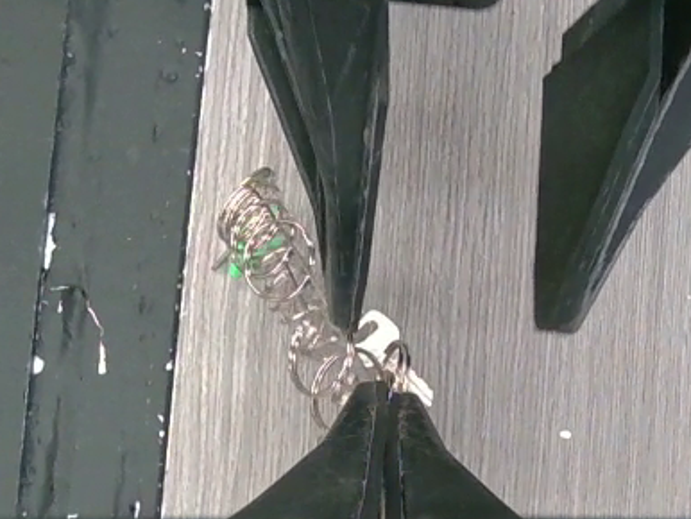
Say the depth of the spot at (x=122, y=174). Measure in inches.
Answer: It's about 12.9 in away.
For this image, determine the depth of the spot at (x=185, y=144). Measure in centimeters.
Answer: The spot at (x=185, y=144) sits about 33.1 cm away.
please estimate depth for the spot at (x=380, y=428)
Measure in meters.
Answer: That's 0.113 m.
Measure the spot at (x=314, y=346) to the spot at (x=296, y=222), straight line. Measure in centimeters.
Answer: ~5.8 cm
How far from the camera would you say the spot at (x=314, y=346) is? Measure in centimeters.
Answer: It's 32.7 cm away.
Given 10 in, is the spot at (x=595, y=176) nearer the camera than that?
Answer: yes
